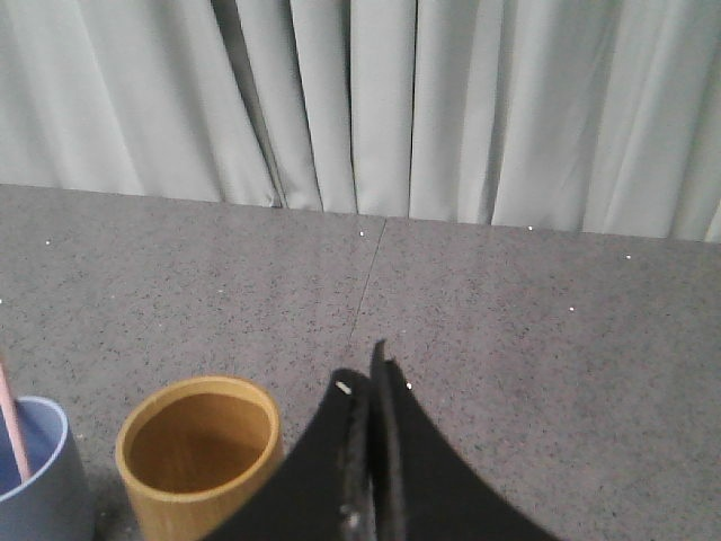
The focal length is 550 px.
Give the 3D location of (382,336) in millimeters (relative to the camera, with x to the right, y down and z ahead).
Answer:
(25, 78, 545)

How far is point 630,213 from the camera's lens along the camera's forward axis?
68.5 cm

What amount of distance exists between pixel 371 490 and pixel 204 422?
25.0 cm

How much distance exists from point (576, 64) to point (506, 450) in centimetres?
42.3

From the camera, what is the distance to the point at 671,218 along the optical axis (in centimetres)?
68.1

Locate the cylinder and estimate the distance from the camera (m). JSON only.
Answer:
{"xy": [198, 452], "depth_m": 0.334}

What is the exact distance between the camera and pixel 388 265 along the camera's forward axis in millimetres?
649

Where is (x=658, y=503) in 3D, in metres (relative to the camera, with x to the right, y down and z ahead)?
(0.212, 0.173, 0.394)

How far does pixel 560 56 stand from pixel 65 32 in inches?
23.65

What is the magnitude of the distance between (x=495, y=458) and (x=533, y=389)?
0.280 ft

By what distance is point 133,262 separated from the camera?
2.160 feet

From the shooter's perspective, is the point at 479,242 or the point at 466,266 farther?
the point at 479,242

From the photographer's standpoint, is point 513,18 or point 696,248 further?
point 696,248

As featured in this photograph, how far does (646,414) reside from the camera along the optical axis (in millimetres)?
462

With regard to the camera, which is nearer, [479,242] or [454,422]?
[454,422]

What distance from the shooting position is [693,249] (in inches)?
26.54

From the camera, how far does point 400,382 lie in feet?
0.340

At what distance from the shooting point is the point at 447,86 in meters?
0.646
